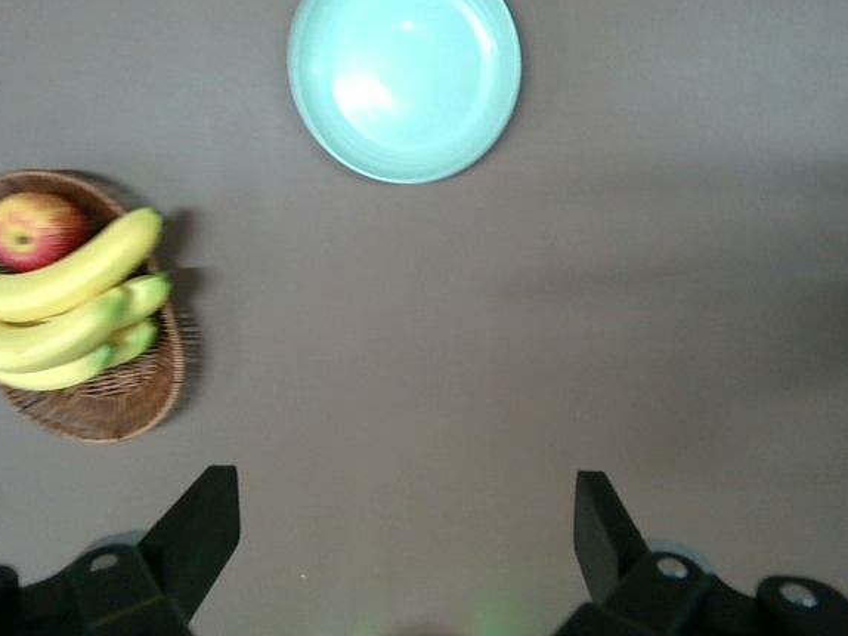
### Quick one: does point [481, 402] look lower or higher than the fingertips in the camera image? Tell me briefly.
In the camera image, point [481, 402] appears higher than the fingertips.

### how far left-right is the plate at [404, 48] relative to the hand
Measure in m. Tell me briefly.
0.025 meters left.

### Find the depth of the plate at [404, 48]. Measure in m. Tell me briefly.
Roughly 0.508 meters.

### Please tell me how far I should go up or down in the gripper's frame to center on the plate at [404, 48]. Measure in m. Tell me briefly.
Target offset 0.244 meters up.

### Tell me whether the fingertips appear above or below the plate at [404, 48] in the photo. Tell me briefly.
The fingertips appear below the plate at [404, 48] in the photo.

